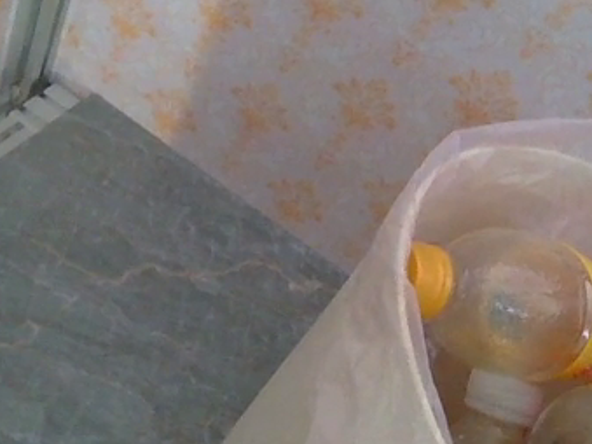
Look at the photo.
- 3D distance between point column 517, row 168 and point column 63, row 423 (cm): 33.1
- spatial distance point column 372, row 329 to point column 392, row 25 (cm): 33.6
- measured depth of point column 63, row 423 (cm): 45.6
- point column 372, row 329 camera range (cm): 23.8
